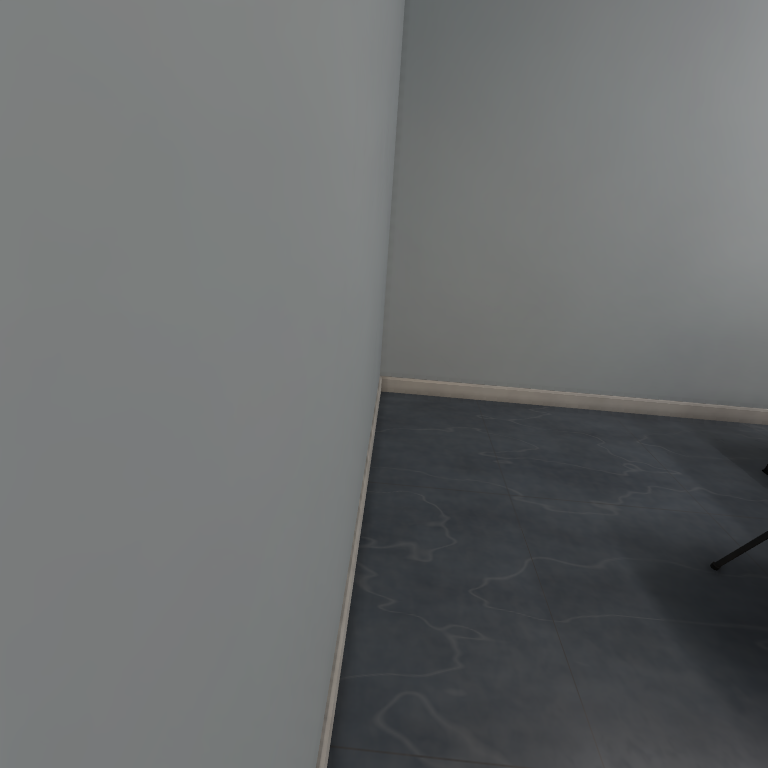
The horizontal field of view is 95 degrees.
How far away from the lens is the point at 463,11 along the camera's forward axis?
1.37m

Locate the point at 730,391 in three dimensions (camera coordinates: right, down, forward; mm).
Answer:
(1999, 43, 2032)

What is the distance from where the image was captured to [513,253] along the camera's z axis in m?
1.76

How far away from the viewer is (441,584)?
1.08 m

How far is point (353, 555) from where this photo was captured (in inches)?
41.13

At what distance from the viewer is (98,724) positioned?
0.350ft

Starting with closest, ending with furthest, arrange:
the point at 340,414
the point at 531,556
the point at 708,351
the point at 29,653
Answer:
the point at 29,653, the point at 340,414, the point at 531,556, the point at 708,351

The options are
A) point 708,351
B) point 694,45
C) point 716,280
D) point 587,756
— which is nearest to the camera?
point 587,756

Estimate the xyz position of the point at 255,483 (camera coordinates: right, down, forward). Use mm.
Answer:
(-80, 62, 220)

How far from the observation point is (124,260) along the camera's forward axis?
0.332 ft

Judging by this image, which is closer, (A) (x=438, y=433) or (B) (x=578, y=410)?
(A) (x=438, y=433)

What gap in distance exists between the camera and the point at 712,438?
192.8 centimetres

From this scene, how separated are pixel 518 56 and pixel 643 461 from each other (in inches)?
73.37

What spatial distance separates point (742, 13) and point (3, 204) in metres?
2.34

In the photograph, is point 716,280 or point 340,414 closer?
point 340,414

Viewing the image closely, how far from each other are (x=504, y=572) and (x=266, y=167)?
1.27 metres

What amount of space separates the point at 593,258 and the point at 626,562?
4.488 feet

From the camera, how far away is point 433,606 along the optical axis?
102.5cm

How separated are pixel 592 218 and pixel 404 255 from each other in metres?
0.90

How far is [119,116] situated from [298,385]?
21.9cm

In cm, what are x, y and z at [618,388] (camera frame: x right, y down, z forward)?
(137.5, 2.6, 206.6)

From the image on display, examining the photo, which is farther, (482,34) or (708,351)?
(708,351)

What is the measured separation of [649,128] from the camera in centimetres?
150.5
